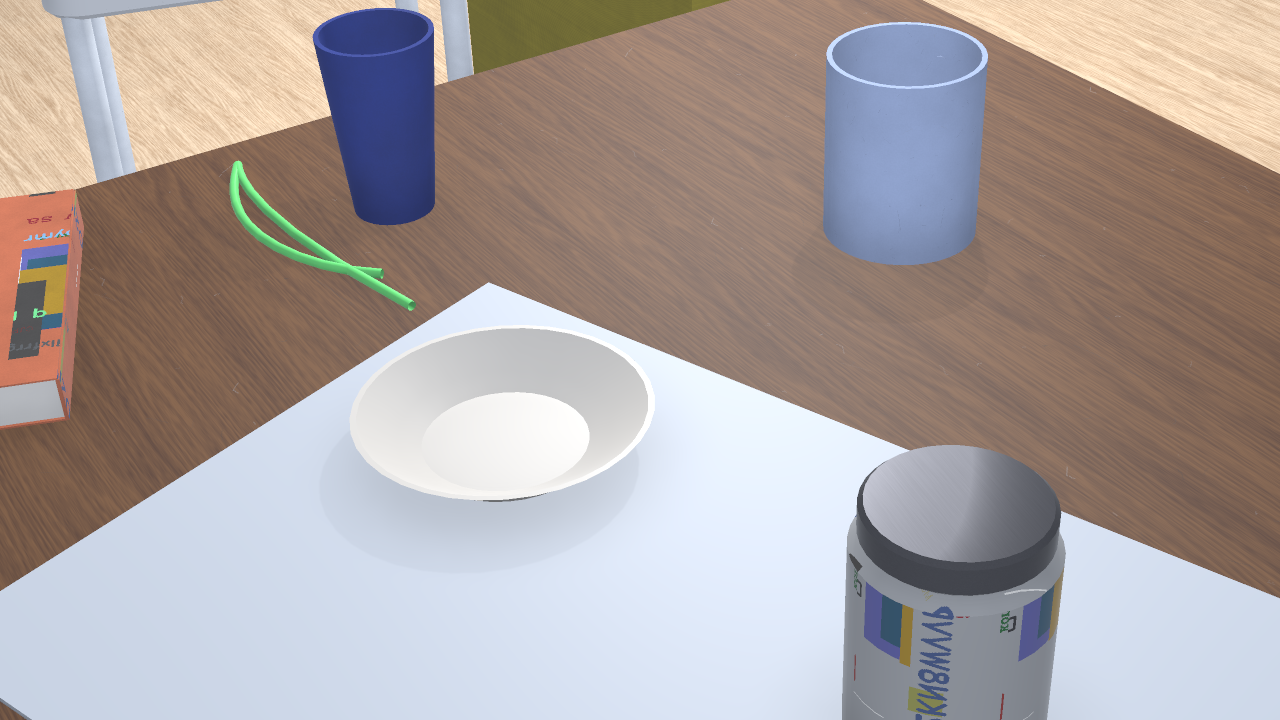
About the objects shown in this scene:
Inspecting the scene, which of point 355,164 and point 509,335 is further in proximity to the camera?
point 355,164

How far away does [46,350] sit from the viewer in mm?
942

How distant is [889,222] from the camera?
1.017 metres

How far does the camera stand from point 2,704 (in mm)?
766

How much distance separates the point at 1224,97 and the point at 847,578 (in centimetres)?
208.3

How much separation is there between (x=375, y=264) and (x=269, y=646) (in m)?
0.319

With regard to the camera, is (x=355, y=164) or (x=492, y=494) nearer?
(x=492, y=494)

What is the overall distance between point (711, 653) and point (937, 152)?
346mm

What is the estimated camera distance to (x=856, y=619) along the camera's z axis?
68.1 cm

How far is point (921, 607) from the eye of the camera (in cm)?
65.1

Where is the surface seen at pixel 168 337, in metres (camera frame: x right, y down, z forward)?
(-0.251, -0.012, 0.996)

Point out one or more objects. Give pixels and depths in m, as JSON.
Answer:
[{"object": "plate", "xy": [502, 412], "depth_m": 0.915}, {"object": "jar", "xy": [952, 589], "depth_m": 0.645}]

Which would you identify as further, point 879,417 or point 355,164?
point 355,164

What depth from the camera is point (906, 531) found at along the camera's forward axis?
0.655m

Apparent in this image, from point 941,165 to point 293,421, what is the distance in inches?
14.40

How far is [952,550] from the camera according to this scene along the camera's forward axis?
25.42 inches

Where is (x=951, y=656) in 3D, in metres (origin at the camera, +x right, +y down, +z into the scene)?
(0.109, 0.104, 0.657)

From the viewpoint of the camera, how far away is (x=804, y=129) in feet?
3.847
